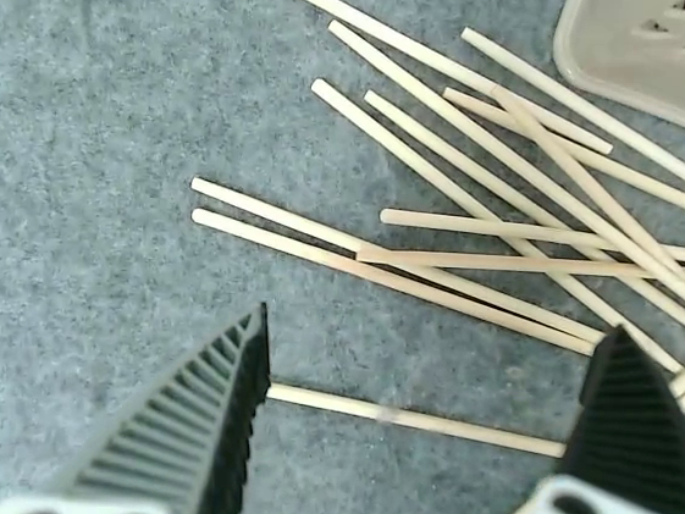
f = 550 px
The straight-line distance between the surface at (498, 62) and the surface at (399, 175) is 5.3 cm.
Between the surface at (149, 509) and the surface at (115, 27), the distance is 16.8 cm.
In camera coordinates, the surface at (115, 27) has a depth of 18.7 cm.
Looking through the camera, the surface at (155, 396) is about 9.9 cm away.
